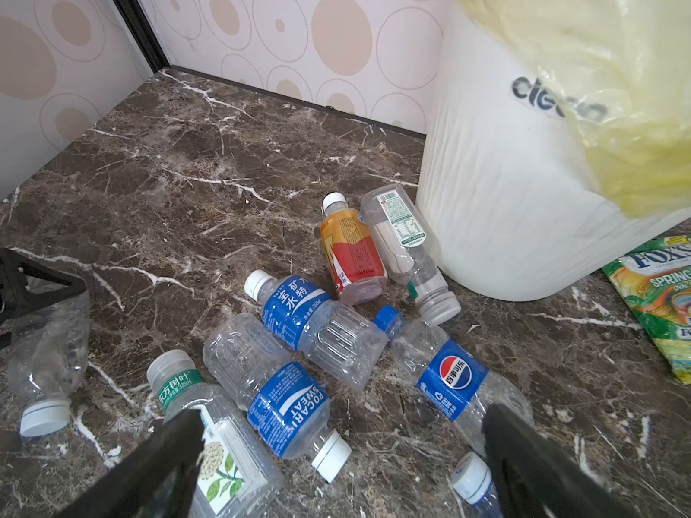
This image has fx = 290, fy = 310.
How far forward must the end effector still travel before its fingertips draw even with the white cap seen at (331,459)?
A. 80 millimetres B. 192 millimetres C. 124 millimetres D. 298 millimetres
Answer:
A.
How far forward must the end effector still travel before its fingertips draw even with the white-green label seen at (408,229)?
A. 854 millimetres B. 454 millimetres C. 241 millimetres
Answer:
C.
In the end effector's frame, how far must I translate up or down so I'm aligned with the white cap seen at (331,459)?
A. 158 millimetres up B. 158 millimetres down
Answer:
B.
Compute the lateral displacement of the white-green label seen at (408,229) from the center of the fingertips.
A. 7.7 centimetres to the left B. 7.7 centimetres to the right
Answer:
B.
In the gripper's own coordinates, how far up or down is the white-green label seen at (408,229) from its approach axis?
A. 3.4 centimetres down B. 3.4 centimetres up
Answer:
A.
